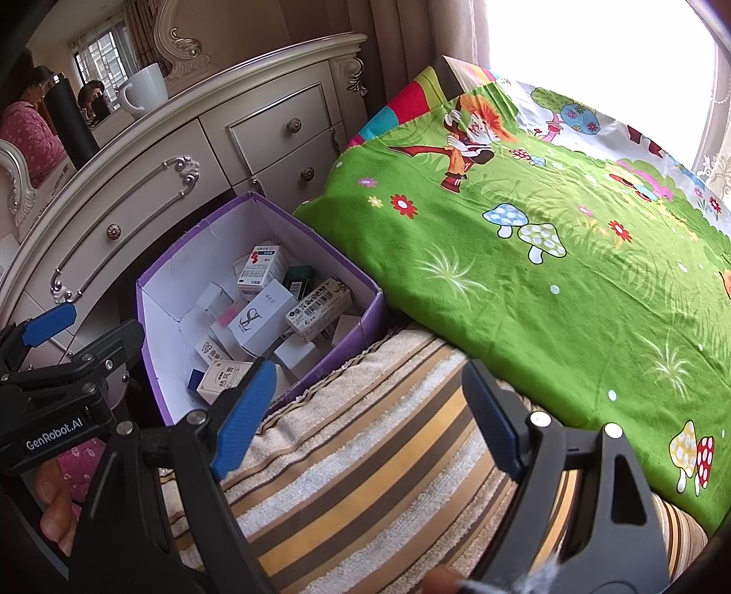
In camera coordinates, the point at (521, 237) has a depth of 26.1 cm.
Seen from the camera, the point at (297, 328) lies at a depth of 28.9 cm.
The range from the camera to the point at (456, 271) is 24.7 cm.
